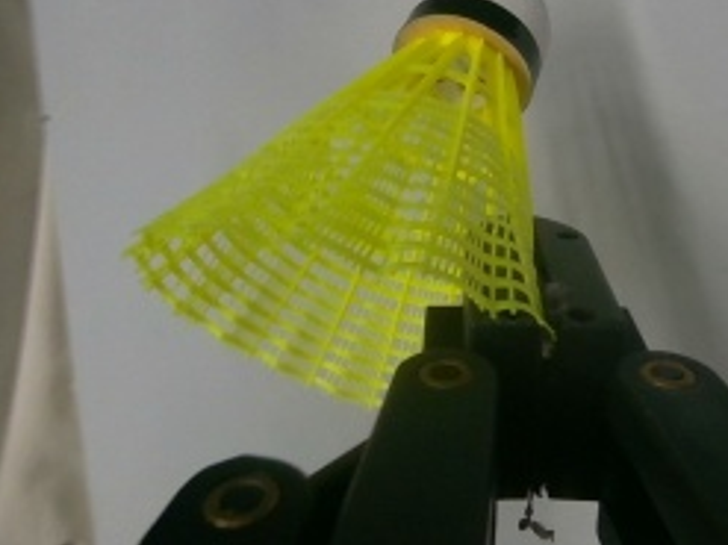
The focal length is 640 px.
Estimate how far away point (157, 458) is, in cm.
19.2
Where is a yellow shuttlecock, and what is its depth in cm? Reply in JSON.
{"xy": [364, 225], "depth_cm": 8.2}
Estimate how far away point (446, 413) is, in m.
0.064
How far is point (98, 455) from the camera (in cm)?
20.0
